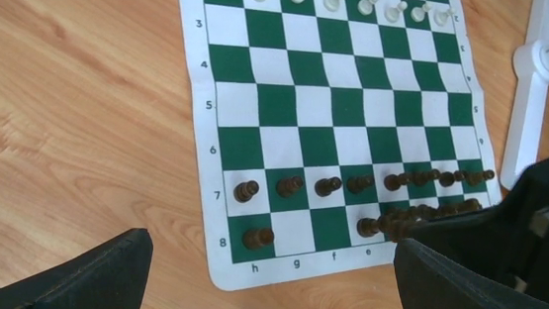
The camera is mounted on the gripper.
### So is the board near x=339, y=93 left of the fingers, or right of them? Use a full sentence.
With respect to the fingers, the board near x=339, y=93 is located on the right.

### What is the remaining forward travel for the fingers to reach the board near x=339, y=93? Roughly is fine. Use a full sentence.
Along where the gripper points, the separation between its tips and the board near x=339, y=93 is 25 cm.

